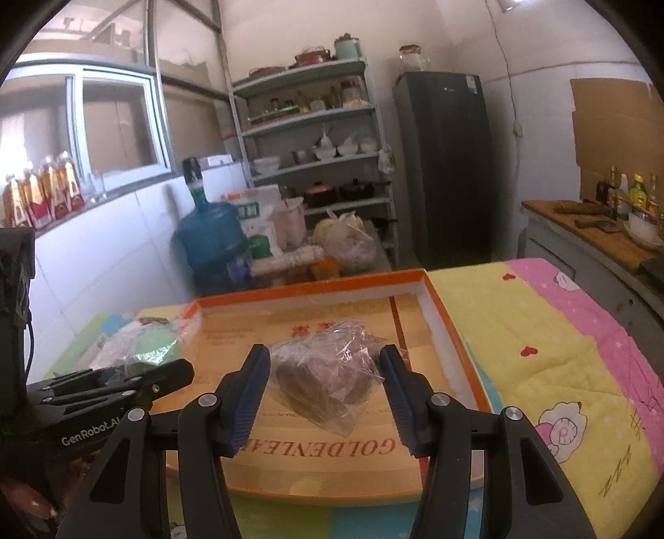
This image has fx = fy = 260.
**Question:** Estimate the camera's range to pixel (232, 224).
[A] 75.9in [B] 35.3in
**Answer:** B

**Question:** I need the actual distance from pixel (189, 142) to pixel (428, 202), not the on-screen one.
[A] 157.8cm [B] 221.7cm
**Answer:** A

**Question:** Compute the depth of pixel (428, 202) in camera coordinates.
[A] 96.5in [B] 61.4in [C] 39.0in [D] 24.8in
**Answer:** B

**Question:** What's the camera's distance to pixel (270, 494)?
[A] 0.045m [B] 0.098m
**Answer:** B

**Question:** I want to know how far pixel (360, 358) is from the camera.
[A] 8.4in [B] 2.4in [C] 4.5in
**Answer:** C

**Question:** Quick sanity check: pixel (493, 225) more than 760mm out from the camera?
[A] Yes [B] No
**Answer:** A

